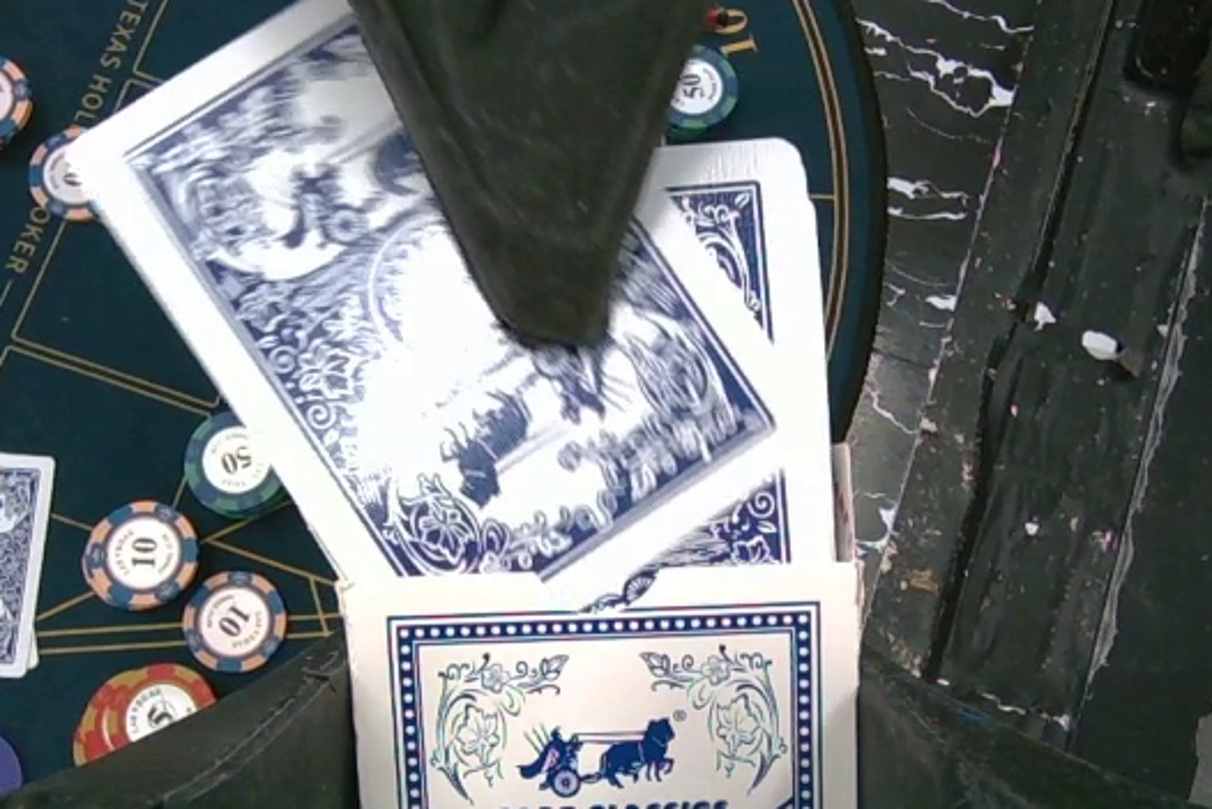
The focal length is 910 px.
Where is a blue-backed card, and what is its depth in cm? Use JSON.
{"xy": [436, 443], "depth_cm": 11.5}
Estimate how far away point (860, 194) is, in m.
0.399
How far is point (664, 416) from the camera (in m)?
0.116
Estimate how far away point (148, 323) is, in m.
0.371
